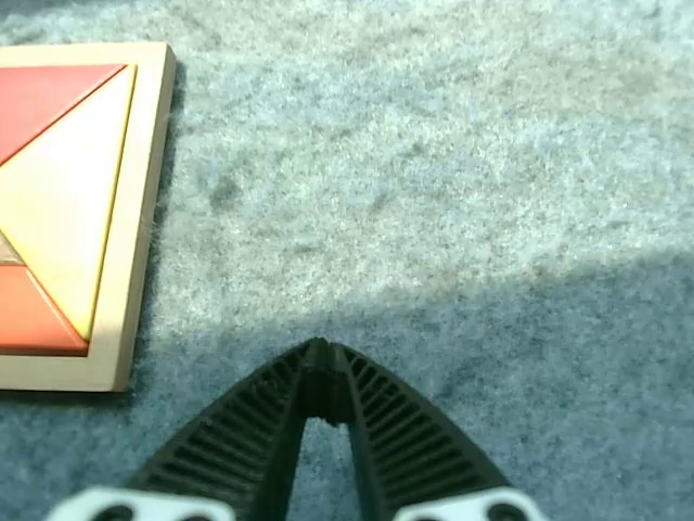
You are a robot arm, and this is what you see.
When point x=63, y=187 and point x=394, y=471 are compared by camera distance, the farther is point x=63, y=187.
